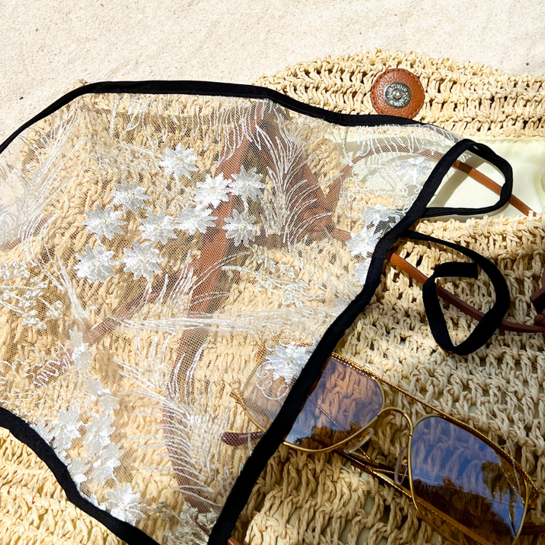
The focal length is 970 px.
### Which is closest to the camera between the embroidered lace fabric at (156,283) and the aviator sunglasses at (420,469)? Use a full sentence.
Comparing how far the embroidered lace fabric at (156,283) and the aviator sunglasses at (420,469) are from the camera, the nearer is the aviator sunglasses.

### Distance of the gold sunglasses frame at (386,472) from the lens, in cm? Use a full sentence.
The depth of the gold sunglasses frame at (386,472) is 41.7 centimetres.

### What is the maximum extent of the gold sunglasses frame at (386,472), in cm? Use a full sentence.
Taking its longest dimension, the gold sunglasses frame at (386,472) measures about 13.3 centimetres.

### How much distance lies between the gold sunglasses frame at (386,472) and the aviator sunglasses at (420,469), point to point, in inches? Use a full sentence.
From the gold sunglasses frame at (386,472) to the aviator sunglasses at (420,469) it is 0.6 inches.

